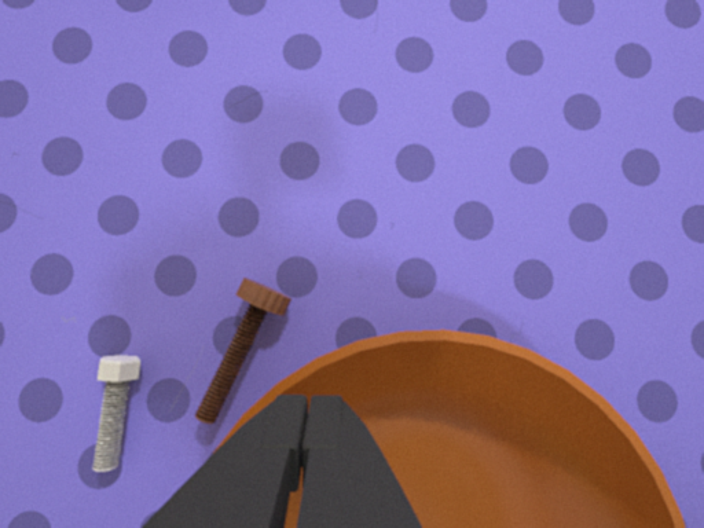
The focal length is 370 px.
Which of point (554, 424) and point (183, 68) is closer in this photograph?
point (554, 424)

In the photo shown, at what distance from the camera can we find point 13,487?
0.137 m

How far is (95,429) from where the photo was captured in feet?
0.459

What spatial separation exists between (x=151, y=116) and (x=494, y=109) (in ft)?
0.467

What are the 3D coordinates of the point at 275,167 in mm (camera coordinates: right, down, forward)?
(-31, -40, 152)

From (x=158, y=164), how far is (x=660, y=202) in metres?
0.207

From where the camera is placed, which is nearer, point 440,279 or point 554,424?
point 554,424

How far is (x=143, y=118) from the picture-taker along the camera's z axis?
152 millimetres

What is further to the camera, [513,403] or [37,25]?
[37,25]

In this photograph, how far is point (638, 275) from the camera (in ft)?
0.497

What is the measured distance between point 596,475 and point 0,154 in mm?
250

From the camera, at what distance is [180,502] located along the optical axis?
0.064m

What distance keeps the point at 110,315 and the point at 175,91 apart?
94 mm

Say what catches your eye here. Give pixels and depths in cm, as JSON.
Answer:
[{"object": "bolt", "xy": [241, 344], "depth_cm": 13.3}]

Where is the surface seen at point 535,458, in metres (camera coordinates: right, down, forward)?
(0.066, 0.070, 0.133)

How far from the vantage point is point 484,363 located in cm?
12.1

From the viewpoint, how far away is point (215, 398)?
13.0cm

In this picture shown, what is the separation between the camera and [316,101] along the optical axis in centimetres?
15.5
